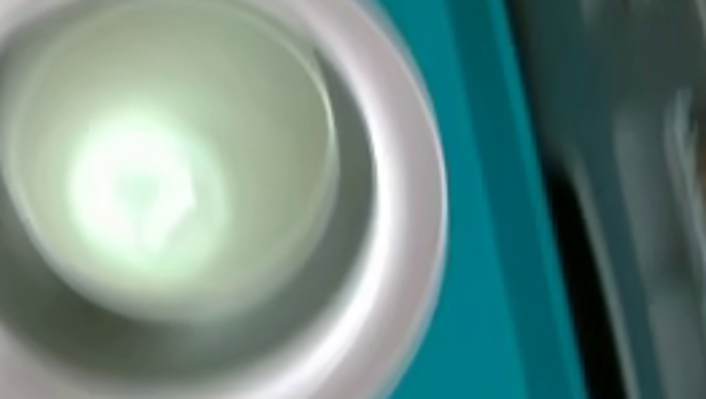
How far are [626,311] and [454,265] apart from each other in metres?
0.06

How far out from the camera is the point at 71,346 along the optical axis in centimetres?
26.6

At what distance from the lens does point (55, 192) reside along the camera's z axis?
27.3 centimetres

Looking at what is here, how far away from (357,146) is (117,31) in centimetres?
8.9

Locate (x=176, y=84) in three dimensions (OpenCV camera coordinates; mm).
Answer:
(-59, -38, 289)

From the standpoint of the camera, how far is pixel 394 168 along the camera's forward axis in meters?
0.30

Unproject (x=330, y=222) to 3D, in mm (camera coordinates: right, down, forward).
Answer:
(-8, 8, 295)

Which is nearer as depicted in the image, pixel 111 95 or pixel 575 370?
pixel 111 95

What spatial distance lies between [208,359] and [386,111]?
102 mm

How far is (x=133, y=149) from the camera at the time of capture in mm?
282

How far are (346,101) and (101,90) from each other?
82mm

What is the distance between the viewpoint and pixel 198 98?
0.29 m

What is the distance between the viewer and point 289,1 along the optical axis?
0.961 ft

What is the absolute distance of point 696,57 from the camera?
0.25 metres

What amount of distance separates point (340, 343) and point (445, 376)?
42 mm

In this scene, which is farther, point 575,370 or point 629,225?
point 575,370

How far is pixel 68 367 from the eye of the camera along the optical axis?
0.861 feet

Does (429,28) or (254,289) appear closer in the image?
(254,289)

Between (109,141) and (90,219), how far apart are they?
26mm

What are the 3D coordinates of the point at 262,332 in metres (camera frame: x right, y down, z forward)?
(-0.030, 0.043, 0.283)

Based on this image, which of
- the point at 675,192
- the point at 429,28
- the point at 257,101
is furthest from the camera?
the point at 429,28

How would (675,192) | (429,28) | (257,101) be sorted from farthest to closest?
(429,28), (257,101), (675,192)

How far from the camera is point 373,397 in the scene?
27.2cm
